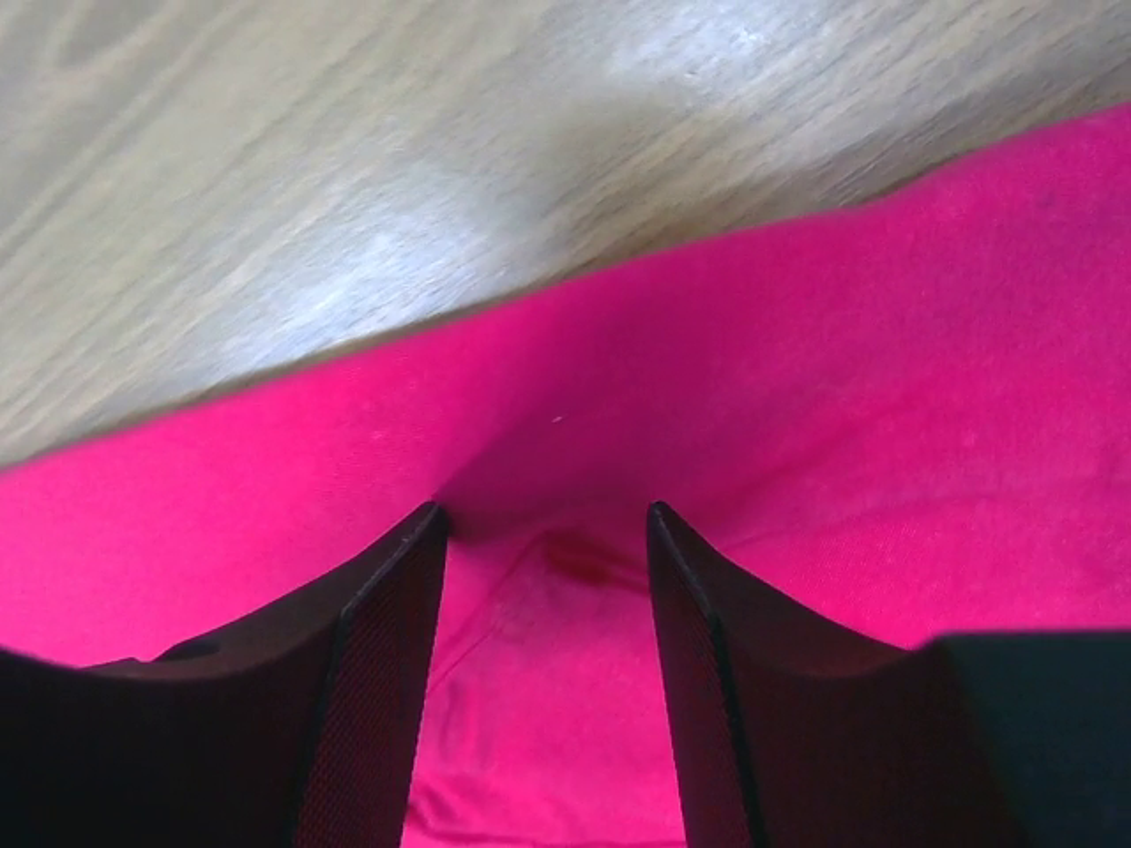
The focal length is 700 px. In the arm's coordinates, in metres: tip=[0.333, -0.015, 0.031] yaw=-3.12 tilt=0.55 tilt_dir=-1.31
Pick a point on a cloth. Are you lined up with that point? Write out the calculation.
Cloth: pixel (877, 393)
Where the gripper would land: (548, 503)
Offset right in the image ≈ 0.070 m
Offset up in the image ≈ 0.027 m
Image right, in the arm's axes = (cos(yaw), sin(yaw)) = (cos(-3.12), sin(-3.12)) = (-1.000, -0.022)
Image up, in the arm's axes = (-sin(yaw), cos(yaw)) = (0.022, -1.000)
Move = offset right × image right + offset up × image up = 0.070 × (-1.000, -0.022) + 0.027 × (0.022, -1.000) = (-0.069, -0.029) m
New position = tip + move = (0.333, -0.015) + (-0.069, -0.029) = (0.264, -0.044) m
Distance to move = √((-0.069)² + (-0.029)²) = 0.075 m
Lined up (within 0.02 m)? 0.075 ≥ 0.02, so no
